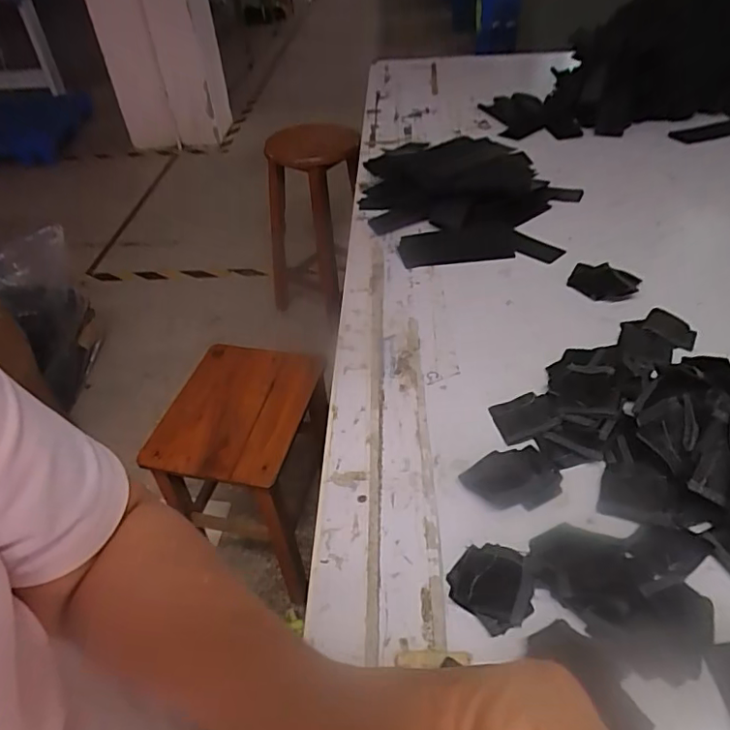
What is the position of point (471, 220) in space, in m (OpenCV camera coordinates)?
(0.160, -0.218, 0.820)

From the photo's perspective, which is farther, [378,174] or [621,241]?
[378,174]

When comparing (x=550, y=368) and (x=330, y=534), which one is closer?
(x=330, y=534)

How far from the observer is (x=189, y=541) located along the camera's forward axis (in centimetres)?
26.4

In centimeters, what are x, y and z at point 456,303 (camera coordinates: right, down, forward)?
(11.3, -7.6, 67.0)

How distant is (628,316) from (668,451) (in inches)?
9.53

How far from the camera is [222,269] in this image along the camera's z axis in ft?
8.143

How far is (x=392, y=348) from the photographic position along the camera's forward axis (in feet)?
2.040

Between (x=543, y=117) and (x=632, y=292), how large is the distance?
716 millimetres

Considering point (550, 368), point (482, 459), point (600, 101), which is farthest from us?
point (600, 101)

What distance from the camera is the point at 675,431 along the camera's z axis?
1.450 feet

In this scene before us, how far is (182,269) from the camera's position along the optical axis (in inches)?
99.04

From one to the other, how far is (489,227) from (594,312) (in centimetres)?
23.4

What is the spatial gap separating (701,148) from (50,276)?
72.59 inches

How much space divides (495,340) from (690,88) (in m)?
0.862

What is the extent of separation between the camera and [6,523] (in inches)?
8.61

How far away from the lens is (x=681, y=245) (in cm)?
74.7

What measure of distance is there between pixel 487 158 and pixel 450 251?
0.209 meters

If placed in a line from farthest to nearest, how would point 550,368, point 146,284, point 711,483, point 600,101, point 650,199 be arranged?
point 146,284 → point 600,101 → point 650,199 → point 550,368 → point 711,483

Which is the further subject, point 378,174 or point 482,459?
point 378,174

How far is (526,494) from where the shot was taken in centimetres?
45.1

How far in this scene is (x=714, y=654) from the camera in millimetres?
350

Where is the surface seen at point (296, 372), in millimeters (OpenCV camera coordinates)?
(-129, 14, 1031)
